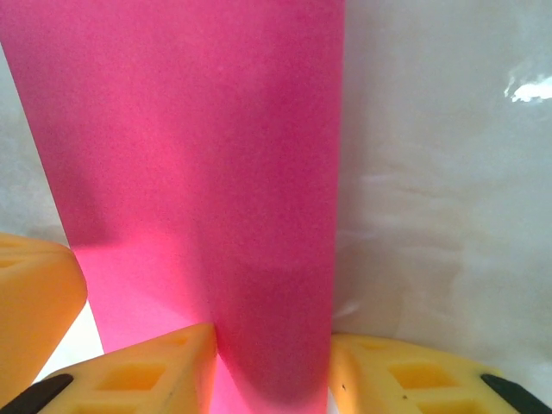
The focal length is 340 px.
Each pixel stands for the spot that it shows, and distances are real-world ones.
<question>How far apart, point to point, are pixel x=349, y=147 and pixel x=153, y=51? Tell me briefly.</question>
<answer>About 4.1 centimeters, straight-line.</answer>
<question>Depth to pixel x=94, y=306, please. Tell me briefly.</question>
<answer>Approximately 10.5 centimeters.</answer>
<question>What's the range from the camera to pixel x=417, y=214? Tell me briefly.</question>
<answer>Looks like 6.3 centimeters.</answer>
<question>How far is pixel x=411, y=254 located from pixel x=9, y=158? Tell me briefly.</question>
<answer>approx 10.8 centimeters</answer>
